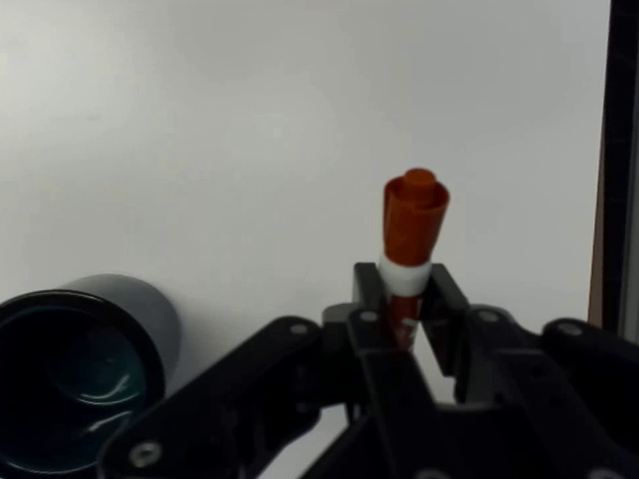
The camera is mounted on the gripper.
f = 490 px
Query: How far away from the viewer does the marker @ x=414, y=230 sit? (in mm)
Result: 142 millimetres
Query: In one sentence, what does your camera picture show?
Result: It shows a black gripper holding an orange-red and white marker-like object over a white surface, with a dark cup-like container at the lower left.
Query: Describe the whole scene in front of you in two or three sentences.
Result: My black gripper is holding an upright marker-like object with an orange-red end and a white band, above a plain white surface. A dark, round, open container like a cup or mug stands at the lower left, partly out of view. Along the right edge there is a dark strip beyond the white surface.
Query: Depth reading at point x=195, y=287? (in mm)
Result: 338 millimetres
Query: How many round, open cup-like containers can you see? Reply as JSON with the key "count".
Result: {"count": 1}
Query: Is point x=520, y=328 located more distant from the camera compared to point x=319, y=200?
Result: Nope
